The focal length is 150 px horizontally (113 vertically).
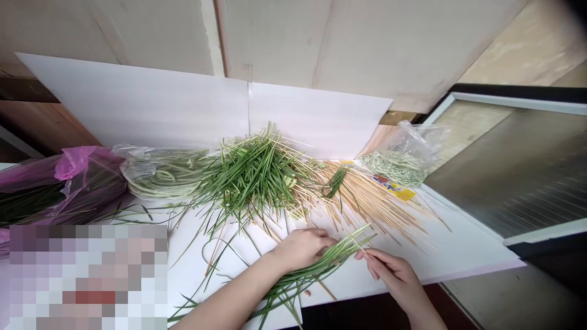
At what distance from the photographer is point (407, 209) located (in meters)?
0.477

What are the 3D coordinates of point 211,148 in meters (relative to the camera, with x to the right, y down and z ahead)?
(-0.273, -0.090, 0.524)

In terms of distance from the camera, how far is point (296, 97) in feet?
1.614

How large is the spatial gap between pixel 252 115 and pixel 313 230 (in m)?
0.498

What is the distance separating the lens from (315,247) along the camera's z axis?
273 mm

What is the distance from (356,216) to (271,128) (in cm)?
47.9

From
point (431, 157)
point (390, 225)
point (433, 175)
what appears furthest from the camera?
point (433, 175)

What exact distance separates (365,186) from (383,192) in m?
0.065

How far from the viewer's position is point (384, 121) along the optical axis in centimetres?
61.0

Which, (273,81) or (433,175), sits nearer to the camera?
(273,81)

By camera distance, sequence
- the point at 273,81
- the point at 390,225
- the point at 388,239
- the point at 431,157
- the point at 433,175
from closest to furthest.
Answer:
1. the point at 388,239
2. the point at 390,225
3. the point at 273,81
4. the point at 431,157
5. the point at 433,175

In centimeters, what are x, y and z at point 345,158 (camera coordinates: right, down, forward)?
(29.4, -6.3, 74.0)

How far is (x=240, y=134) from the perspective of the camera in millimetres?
553

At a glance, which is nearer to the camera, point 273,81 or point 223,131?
point 273,81

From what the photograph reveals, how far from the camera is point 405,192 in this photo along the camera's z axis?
1.779 feet

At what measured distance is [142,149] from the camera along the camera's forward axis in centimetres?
38.6

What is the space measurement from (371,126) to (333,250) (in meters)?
0.608

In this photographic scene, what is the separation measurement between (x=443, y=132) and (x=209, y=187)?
2.692 feet

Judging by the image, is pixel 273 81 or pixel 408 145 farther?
pixel 408 145

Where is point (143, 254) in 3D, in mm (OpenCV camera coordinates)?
(-377, 303, 382)

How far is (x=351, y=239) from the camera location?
0.846 feet

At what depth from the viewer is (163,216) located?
1.194 ft

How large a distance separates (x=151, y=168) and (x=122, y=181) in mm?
79
